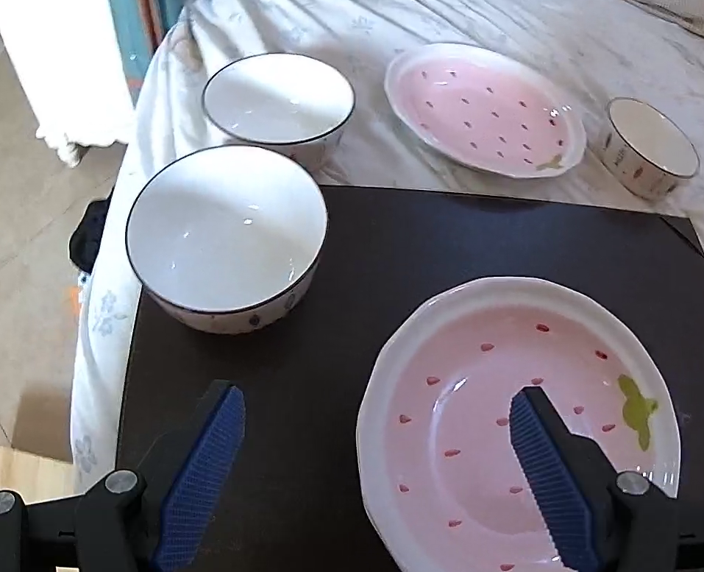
depth from camera for the surface at <394, 137>
1. 16.8 cm
2. 36.6 cm
3. 174.0 cm
4. 79.8 cm
2.
Is the surface at <410, 331> further back in the scene than the surface at <649, 157>?
1. Yes
2. No
2.
What distance is the surface at <666, 187> from the camera at?
1. 22.3 cm
2. 34.3 cm
3. 14.4 cm
4. 9.4 cm
2.
For this image, determine the depth of the surface at <461, 90>.
1. 66.8 cm
2. 42.2 cm
2.
Camera distance of the surface at <324, 548>?
1. 10.4 cm
2. 42.4 cm
3. 21.0 cm
4. 85.5 cm
3.
Check: the surface at <118, 210> nearer than 14 cm to camera?
1. Yes
2. No
2.
